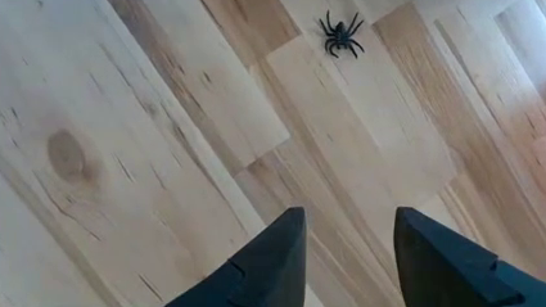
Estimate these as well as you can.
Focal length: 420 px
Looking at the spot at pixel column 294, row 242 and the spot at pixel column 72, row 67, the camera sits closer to the spot at pixel column 294, row 242.
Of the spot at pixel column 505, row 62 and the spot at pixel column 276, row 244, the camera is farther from the spot at pixel column 505, row 62.
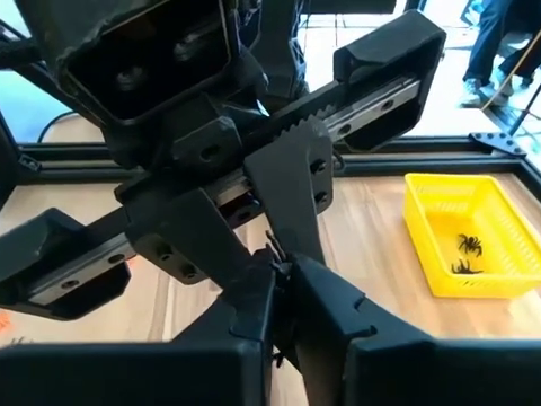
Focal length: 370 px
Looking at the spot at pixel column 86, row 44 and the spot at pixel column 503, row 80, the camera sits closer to the spot at pixel column 86, row 44.
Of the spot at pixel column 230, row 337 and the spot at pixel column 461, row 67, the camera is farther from the spot at pixel column 461, row 67.
